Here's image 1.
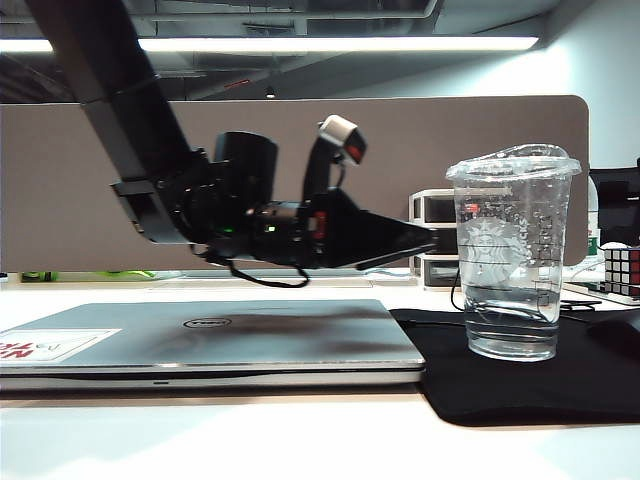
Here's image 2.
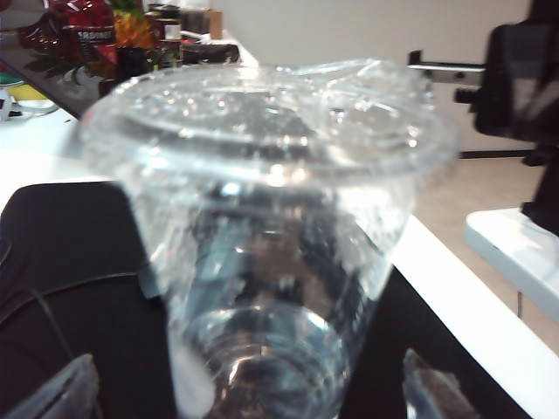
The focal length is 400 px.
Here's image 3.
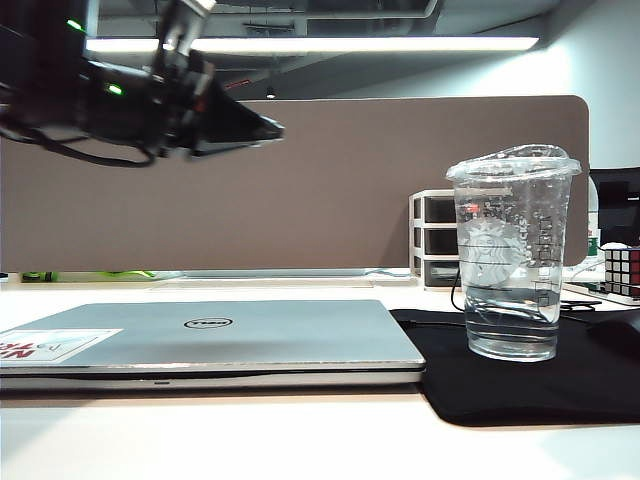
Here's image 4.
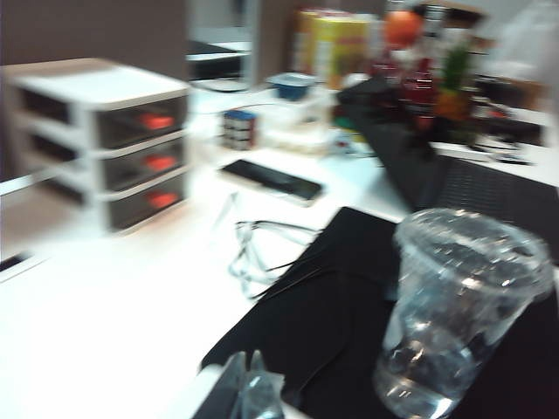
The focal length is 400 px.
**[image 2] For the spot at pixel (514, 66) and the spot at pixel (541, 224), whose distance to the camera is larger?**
The spot at pixel (541, 224), I'd say.

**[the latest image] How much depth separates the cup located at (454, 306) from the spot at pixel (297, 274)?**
19.2 centimeters, approximately.

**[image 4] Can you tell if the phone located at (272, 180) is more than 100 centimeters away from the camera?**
no

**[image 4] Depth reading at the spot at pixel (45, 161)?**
45.8 centimeters from the camera.

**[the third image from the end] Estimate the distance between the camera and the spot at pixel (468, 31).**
The depth is 207.3 centimeters.

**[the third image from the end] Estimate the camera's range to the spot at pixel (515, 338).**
Depth: 24.4 centimeters.

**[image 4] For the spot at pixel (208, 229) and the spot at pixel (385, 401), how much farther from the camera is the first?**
Approximately 18.9 centimeters.

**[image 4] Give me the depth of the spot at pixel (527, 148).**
It's 95.9 centimeters away.

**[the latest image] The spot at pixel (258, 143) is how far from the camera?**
Around 76.4 centimeters.

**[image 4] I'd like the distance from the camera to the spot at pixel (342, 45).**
It's roughly 88.2 centimeters from the lens.

